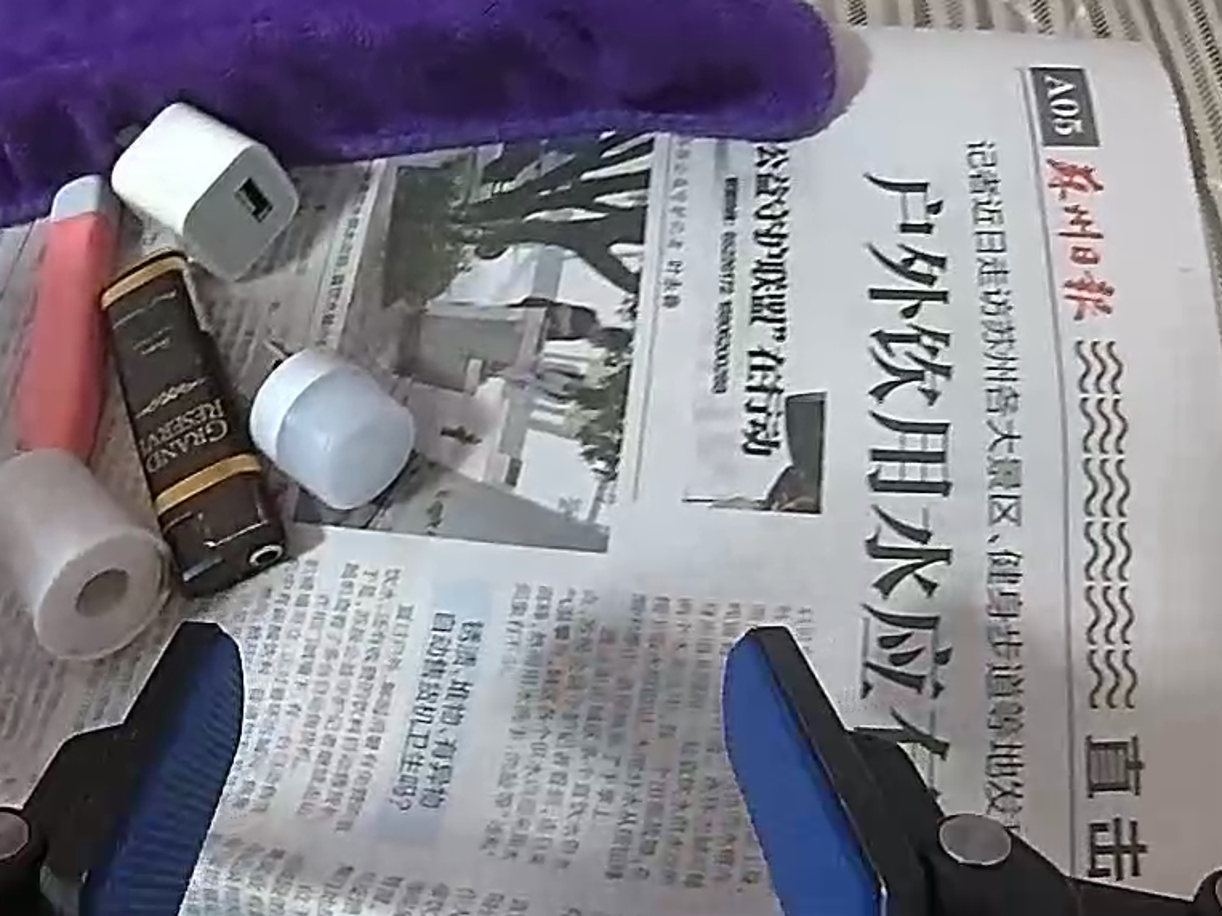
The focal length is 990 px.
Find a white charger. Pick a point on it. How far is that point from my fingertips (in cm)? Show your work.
Where the fingertips would meet: at (491, 663), depth ≈ 12.9 cm
White charger: at (191, 173), depth ≈ 19.3 cm
Ahead = object depth - fingertip depth = 19.3 - 12.9 = 6.4 cm
Right of the fingertips ≈ -6.1 cm
Down from the fingertips ≈ -8.1 cm
Straight-line distance = sqrt(ahead^2 + right^2 + down^2) = sqrt(6.4^2 + (-6.1)^2 + (-8.1)^2) = 12.0 cm
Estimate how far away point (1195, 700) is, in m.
0.13
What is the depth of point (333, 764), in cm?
15.6
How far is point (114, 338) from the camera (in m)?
0.20
